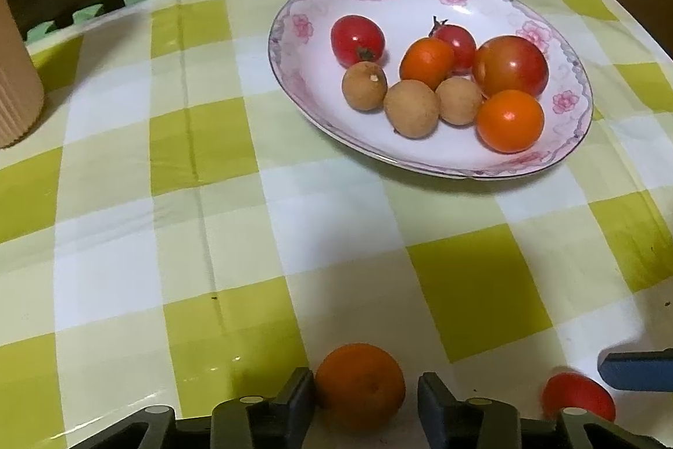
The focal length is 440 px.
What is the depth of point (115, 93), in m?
0.213
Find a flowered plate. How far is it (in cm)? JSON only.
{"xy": [411, 6], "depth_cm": 25.0}
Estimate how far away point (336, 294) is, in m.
0.184
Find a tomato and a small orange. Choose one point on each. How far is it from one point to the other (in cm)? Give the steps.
Tomato: pixel (579, 395), depth ≈ 15.9 cm
Small orange: pixel (360, 394), depth ≈ 14.3 cm
Offset across the image ≈ 9.0 cm
Depth offset = 15.9 - 14.3 = 1.6 cm
Distance = sqrt(offset across the image^2 + depth offset^2) = sqrt(9.0^2 + 1.6^2) = 9.1 cm
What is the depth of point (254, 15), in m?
0.249
